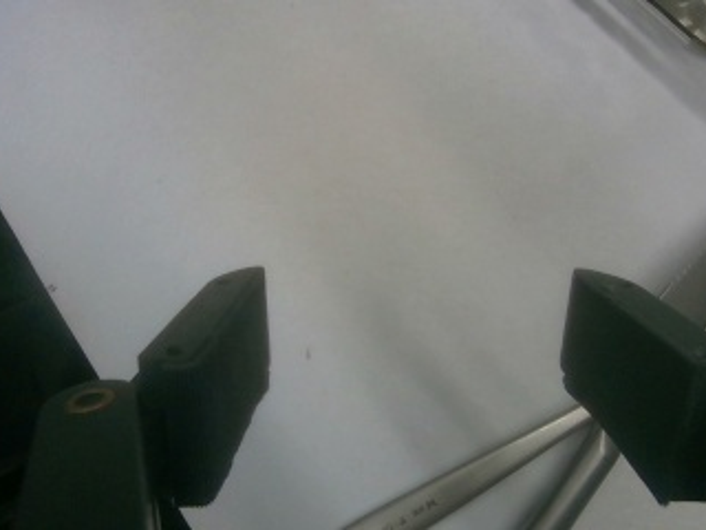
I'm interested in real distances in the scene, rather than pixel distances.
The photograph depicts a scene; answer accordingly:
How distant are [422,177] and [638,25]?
0.118 meters

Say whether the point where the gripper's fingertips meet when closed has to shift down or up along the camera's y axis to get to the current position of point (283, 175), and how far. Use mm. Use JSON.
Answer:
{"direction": "up", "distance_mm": 41}

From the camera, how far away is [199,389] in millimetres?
68

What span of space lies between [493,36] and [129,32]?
0.155 metres

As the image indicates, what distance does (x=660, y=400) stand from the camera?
69mm

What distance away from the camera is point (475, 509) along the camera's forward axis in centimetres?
15.3

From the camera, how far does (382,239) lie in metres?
0.179

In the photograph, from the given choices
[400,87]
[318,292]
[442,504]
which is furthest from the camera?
[400,87]

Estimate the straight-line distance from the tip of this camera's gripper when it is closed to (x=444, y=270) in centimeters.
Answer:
6.6

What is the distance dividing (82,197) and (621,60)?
22.4 centimetres

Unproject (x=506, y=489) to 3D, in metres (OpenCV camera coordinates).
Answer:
(0.050, 0.073, 0.154)

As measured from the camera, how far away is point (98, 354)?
172 millimetres

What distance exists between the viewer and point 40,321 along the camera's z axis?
0.225m

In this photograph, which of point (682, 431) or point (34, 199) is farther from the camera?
point (34, 199)

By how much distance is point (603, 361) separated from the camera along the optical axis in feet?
0.274

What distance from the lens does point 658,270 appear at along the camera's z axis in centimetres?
17.2

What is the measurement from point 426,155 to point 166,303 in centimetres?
11.2

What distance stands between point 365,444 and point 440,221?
0.084 meters

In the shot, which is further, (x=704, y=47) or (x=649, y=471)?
(x=704, y=47)

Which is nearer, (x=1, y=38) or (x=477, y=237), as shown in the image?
(x=477, y=237)

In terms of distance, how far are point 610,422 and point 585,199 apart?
11.9cm

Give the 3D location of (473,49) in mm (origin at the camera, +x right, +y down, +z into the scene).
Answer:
(51, -90, 199)

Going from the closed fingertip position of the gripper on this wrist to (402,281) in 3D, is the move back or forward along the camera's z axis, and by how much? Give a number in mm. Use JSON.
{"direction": "forward", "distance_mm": 63}

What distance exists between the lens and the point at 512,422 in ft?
0.526

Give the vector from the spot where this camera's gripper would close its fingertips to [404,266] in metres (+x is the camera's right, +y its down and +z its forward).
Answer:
(0.006, -0.006, 0.064)

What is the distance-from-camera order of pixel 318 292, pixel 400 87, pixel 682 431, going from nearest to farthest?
pixel 682 431, pixel 318 292, pixel 400 87

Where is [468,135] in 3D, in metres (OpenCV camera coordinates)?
(0.046, -0.051, 0.188)
